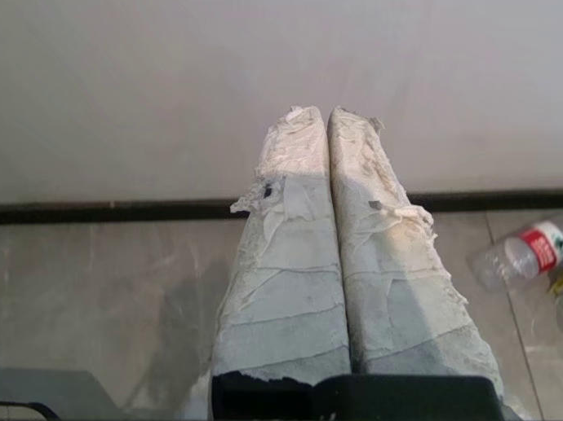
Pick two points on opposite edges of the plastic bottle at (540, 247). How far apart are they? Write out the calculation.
Actual span ~ 6.3 cm
Edge pixels: (530, 226), (551, 268)
Span in pixels = sqrt((551 - 530)**2 + (268 - 226)**2) = 47 px
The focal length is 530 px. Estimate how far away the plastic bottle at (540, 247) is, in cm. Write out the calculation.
Distance = focal length * actual span / span in pixels = 530 * 6.3 / 47 = 71.0 cm
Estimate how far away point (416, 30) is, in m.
0.565
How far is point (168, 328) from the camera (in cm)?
73.5
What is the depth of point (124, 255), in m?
0.805
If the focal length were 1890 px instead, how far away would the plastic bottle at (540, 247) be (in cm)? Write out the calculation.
Distance = focal length * actual span / span in pixels = 1890 * 6.3 / 47 = 253.3 cm
